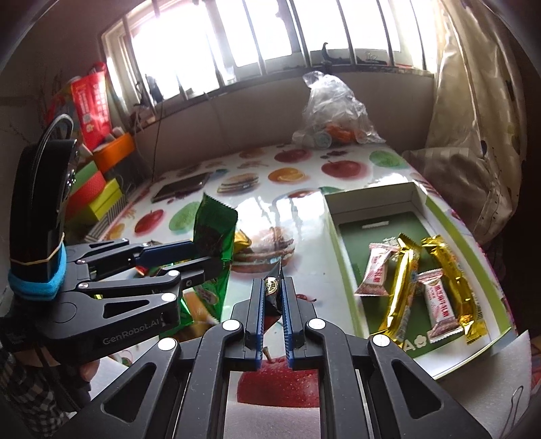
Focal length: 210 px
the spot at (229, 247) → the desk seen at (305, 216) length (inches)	6.7
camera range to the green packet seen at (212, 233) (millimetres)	156
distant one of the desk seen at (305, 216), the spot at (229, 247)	desk seen at (305, 216)
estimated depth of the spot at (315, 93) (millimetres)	405
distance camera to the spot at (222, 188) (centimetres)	44.3
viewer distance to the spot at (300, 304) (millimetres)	93
